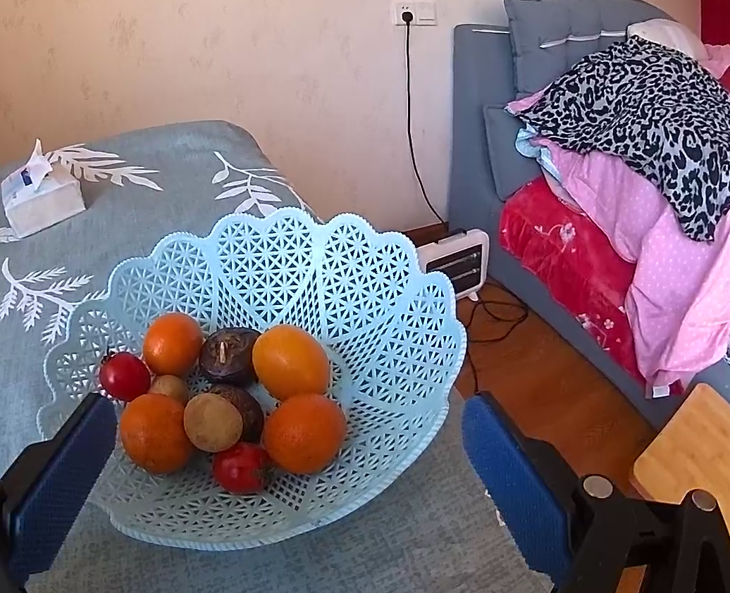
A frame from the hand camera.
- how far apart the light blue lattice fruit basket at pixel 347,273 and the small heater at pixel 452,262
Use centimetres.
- 114.0 cm
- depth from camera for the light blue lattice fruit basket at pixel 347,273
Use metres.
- 0.268 m
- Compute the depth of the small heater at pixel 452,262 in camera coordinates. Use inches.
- 53.8 in
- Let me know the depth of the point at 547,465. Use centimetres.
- 8.0 cm
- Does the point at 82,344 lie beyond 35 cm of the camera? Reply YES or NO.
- NO
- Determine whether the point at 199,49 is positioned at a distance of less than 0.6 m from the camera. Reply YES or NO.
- NO
